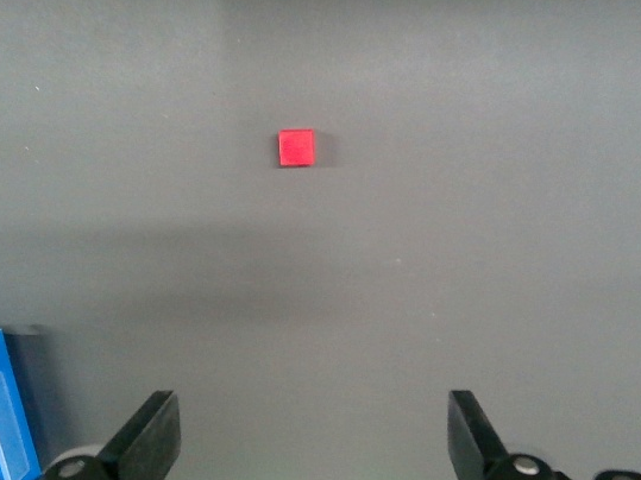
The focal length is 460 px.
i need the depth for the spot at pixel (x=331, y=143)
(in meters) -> Approximately 0.525 m.
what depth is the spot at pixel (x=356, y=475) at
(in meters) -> Approximately 0.661 m.
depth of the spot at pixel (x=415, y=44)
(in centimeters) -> Approximately 49.2 cm.
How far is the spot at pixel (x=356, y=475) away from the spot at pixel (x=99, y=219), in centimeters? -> Approximately 49.7 cm.
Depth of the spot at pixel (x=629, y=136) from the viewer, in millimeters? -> Approximately 512 mm.
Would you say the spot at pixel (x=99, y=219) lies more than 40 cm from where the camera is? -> Yes.
